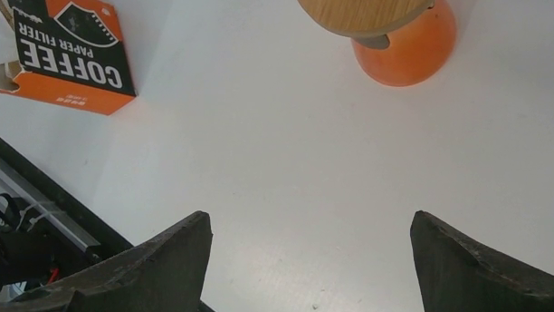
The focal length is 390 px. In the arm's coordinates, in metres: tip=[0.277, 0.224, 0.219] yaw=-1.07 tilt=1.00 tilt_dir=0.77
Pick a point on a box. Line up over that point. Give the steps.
Box: pixel (71, 72)
Going straight down, the gripper lands at: (406, 204)
Offset right in the image ≈ -0.327 m
Offset up in the image ≈ 0.137 m
Image right, in the arm's axes = (cos(yaw), sin(yaw)) = (cos(-1.07), sin(-1.07)) = (0.480, -0.877)
Image up, in the arm's axes = (-sin(yaw), cos(yaw)) = (0.877, 0.480)
Move = offset right × image right + offset up × image up = -0.327 × (0.480, -0.877) + 0.137 × (0.877, 0.480) = (-0.037, 0.353) m
Goal = tip + move = (0.277, 0.224) + (-0.037, 0.353) = (0.240, 0.577) m
Length of the move = √((-0.037)² + 0.353²) = 0.355 m
Lined up already (within 0.02 m)? 0.355 ≥ 0.02, so no
